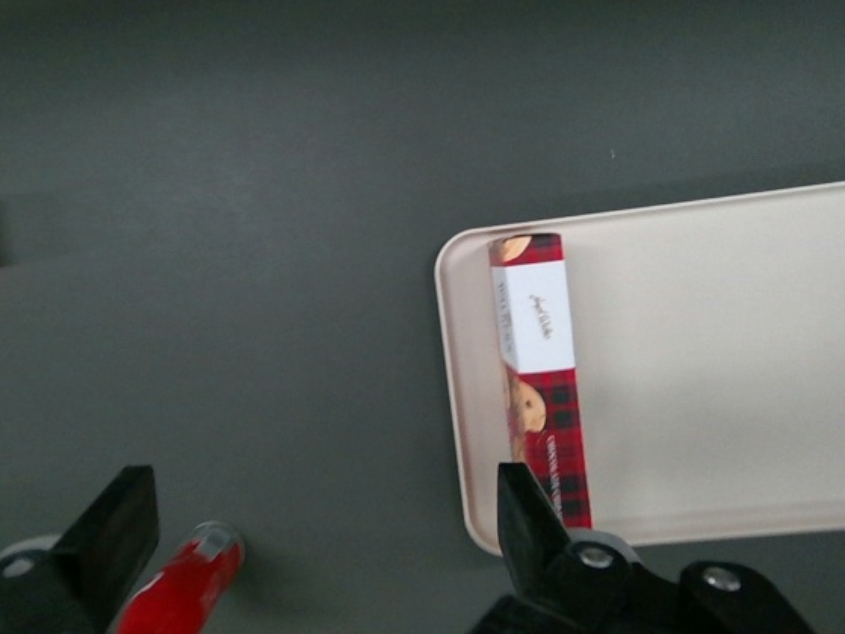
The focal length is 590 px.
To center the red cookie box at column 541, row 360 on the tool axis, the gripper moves 125 millimetres to the right and 34 millimetres down.
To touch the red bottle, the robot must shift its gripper 119 millimetres to the left, 212 millimetres down and 228 millimetres forward.
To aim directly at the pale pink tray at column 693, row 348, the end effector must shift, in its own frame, down.
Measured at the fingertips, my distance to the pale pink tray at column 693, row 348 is 392 millimetres.
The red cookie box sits 373 millimetres from the camera.
